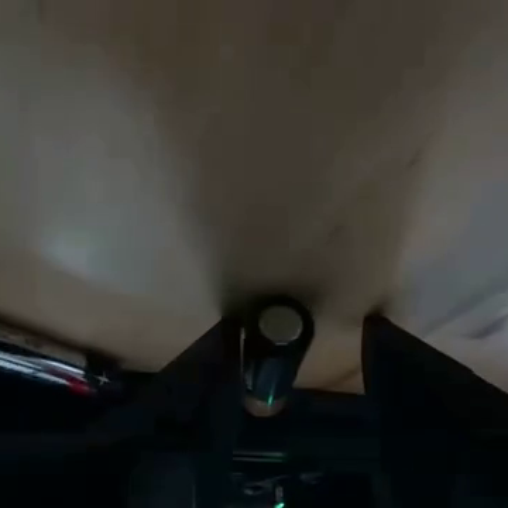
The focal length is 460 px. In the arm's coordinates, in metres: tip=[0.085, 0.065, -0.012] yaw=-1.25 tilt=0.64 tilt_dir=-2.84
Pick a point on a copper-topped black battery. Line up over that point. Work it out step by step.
Copper-topped black battery: at (277, 318)
Spot straight below the gripper: (292, 334)
Error right in the image: about -0.004 m
Error up in the image: about 0.016 m
Image right, in the arm's axes = (cos(yaw), sin(yaw)) = (cos(-1.25), sin(-1.25)) = (0.315, -0.949)
Image up, in the arm's axes = (-sin(yaw), cos(yaw)) = (0.949, 0.315)
Move = error right * image right + error up * image up = -0.004 * (0.315, -0.949) + 0.016 * (0.949, 0.315) = (0.014, 0.009) m
Goal = tip + move = (0.085, 0.065) + (0.014, 0.009) = (0.099, 0.074) m
Distance to move = sqrt(0.014^2 + 0.009^2) = 0.017 m
Lined up already (within 0.02 m)? 0.017 < 0.02, so yes
